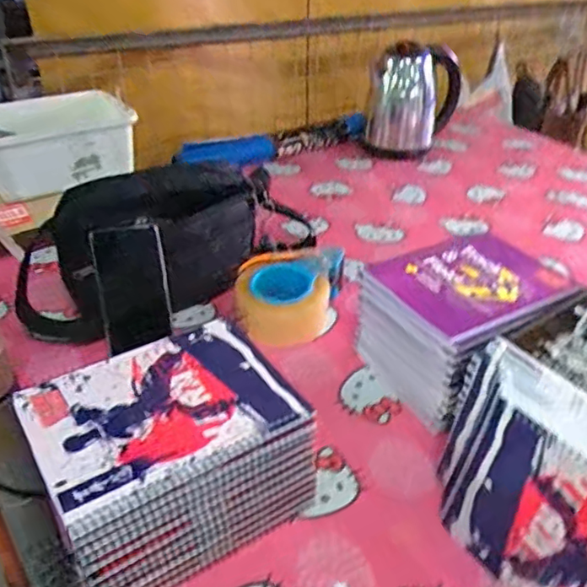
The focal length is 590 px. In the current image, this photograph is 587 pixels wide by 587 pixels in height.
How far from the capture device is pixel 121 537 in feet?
1.35

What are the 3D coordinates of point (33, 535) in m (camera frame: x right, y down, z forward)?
(-0.334, 0.310, 0.756)

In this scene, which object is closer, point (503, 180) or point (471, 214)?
point (471, 214)

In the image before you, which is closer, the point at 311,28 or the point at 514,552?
the point at 514,552

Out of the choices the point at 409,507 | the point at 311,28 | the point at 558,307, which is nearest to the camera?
the point at 409,507

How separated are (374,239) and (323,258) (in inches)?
9.35

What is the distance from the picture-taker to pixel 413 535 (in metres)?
0.53

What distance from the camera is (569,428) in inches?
17.45

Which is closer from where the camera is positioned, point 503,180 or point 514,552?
point 514,552

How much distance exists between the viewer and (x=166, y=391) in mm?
486

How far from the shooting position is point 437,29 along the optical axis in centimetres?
147.9

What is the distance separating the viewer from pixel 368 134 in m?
1.29

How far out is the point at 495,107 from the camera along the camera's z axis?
5.410 ft

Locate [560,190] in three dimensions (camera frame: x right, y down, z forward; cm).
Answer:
(51.7, -20.0, 114.3)

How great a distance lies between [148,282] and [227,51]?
624mm

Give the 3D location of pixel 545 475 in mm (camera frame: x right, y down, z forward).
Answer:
(193, 139, 451)

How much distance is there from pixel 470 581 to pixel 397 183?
82.3 centimetres

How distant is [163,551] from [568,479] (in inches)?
12.16

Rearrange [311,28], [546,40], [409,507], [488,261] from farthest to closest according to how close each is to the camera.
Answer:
1. [546,40]
2. [311,28]
3. [488,261]
4. [409,507]

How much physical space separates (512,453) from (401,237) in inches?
22.45

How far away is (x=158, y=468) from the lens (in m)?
0.42

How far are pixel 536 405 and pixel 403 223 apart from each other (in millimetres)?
619

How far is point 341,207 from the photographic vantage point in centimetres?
108.5
